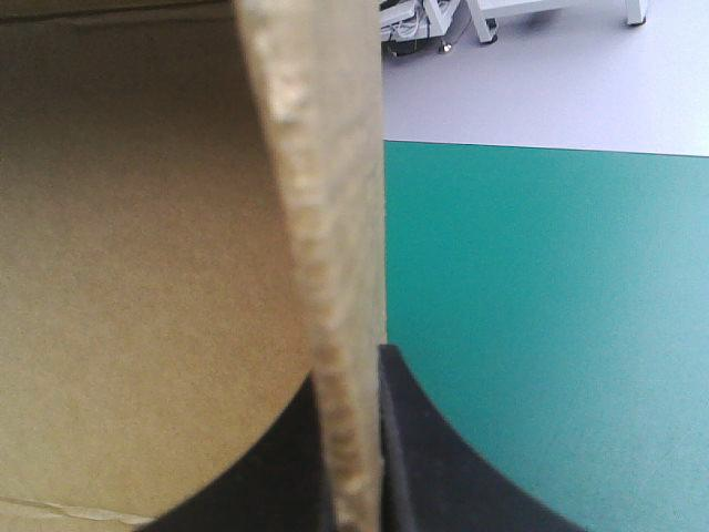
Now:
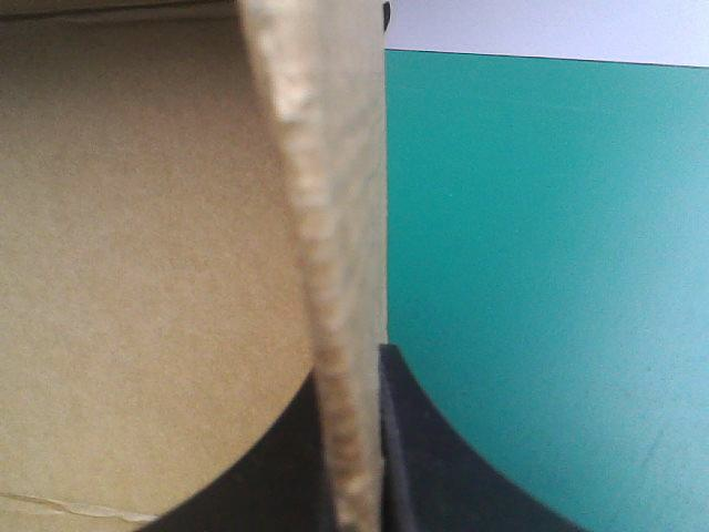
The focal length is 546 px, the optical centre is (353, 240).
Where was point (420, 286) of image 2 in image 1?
[417, 300]
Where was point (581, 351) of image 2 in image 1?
[531, 333]
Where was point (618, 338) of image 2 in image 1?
[556, 322]
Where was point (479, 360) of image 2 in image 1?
[462, 346]
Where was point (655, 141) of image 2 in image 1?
[576, 194]
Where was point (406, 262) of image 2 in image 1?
[406, 284]
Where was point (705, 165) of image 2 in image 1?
[608, 208]
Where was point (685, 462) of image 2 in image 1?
[601, 396]
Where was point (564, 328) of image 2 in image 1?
[520, 319]
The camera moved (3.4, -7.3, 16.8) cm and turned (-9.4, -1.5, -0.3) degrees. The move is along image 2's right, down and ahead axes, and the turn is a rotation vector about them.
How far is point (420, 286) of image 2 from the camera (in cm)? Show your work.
Match in image 1: (417, 300)
Lens distortion: small
With the camera's turn undone = (417, 300) rotated by (9.4, 1.5, 0.3) degrees = (431, 211)
Parallax in y = 211 - 286 = -75 px
Pixels from centre = 211 - 240 = -29 px
Depth = (focal length * move down - pixels from centre * move ahead) / parallax = (546 * (-7.3) - (-29) * 16.8) / (-75) = (-3985.8 - (-487.2)) / (-75) = -3498.6 / (-75) = 46.6 cm
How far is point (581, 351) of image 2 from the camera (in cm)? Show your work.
Match in image 1: (531, 333)
Lens distortion: small
With the camera's turn undone = (531, 333) rotated by (9.4, 1.5, 0.3) degrees = (544, 244)
Parallax in y = 244 - 351 = -107 px
Pixels from centre = 244 - 240 = 4 px
Depth = (focal length * move down - pixels from centre * move ahead) / parallax = (546 * (-7.3) - 4 * 16.8) / (-107) = (-3985.8 - 67.2) / (-107) = -4053 / (-107) = 37.9 cm
